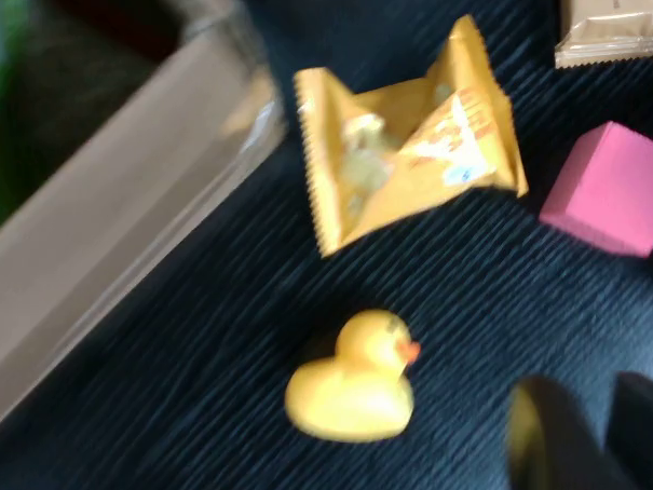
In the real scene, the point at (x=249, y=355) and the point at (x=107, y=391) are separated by 46 mm, point to point.
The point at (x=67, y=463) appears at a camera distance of 208 mm.
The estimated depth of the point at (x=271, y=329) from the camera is 207 mm.
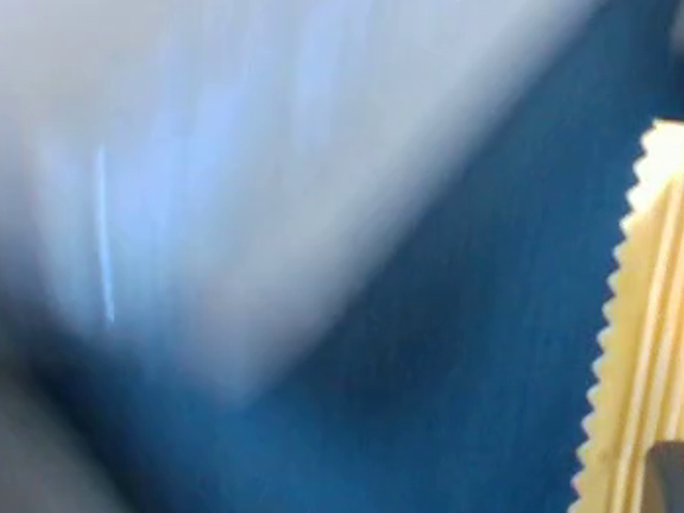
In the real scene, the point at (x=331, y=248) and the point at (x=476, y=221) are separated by 28 mm, point to point.
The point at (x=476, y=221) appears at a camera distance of 221 mm.
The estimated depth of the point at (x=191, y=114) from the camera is 229 mm.
